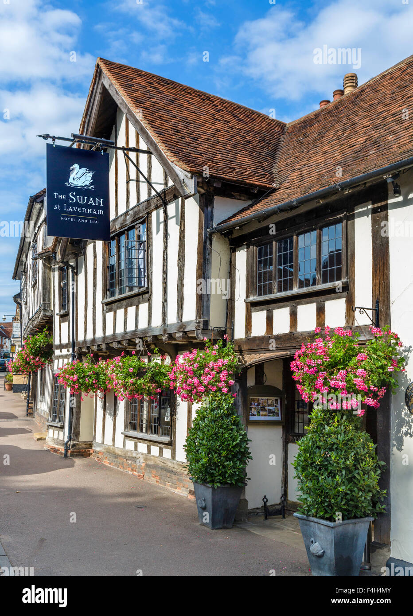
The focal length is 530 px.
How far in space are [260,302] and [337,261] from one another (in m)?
1.68

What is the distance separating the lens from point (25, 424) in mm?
21359

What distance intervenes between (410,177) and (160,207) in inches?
212

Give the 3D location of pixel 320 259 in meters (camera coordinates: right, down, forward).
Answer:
(1.59, -0.67, 7.47)

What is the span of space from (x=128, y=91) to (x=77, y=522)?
8.31m

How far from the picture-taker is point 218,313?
913 cm

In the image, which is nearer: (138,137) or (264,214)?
(264,214)

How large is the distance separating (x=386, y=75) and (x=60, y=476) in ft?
35.3

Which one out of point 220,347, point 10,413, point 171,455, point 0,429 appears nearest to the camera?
point 220,347

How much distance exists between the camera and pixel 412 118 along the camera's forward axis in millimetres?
7445

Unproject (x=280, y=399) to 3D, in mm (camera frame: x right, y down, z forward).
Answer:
(1318, 1633, 9500)

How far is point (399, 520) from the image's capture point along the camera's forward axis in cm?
600

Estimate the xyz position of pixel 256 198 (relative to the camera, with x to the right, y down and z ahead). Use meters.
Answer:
(0.90, -1.98, 9.66)

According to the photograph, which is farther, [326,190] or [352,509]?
[326,190]

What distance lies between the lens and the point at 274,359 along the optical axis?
26.2ft

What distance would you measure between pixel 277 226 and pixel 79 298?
7854mm

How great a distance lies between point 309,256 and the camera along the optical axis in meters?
7.72

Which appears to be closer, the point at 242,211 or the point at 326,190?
the point at 326,190

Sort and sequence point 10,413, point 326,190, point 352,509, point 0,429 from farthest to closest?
point 10,413, point 0,429, point 326,190, point 352,509

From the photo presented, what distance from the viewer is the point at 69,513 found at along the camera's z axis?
872 cm

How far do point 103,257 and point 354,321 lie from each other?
307 inches

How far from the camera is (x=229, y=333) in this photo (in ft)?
29.7

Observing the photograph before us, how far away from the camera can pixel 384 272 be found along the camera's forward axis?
6484 mm
